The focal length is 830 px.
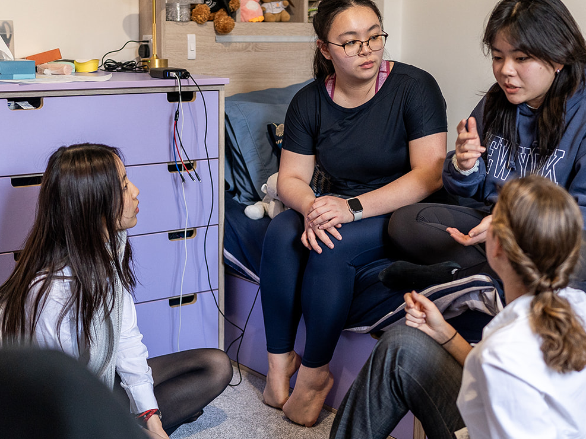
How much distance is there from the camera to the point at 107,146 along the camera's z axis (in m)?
1.81

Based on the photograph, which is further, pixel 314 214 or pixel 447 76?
pixel 447 76

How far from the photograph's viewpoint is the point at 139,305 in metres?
2.31

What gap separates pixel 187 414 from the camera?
1999 millimetres

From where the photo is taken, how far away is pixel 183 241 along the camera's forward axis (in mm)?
2365

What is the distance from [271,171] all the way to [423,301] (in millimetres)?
1148

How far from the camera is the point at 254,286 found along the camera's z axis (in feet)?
7.99

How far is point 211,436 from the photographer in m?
2.07

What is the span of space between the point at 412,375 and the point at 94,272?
67cm

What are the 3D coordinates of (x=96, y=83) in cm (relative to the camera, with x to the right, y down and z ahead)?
(-49, -34, 213)

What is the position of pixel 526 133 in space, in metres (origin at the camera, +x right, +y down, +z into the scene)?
(0.54, -0.20, 1.89)

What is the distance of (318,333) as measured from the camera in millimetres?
2071

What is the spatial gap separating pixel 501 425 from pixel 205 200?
140cm

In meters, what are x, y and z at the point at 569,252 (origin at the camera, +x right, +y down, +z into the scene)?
(0.40, 0.05, 1.18)

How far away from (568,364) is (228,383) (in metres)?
1.08

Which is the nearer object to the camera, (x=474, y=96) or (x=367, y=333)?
(x=367, y=333)

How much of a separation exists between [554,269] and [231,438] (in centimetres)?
113

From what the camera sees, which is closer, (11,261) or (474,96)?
(11,261)

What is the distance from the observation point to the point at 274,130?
258 cm

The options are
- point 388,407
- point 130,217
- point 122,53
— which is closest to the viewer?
point 388,407

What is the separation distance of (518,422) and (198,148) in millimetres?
1426

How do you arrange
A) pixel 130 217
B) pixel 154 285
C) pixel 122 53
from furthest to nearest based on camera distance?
pixel 122 53, pixel 154 285, pixel 130 217

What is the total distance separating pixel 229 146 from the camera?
8.56ft
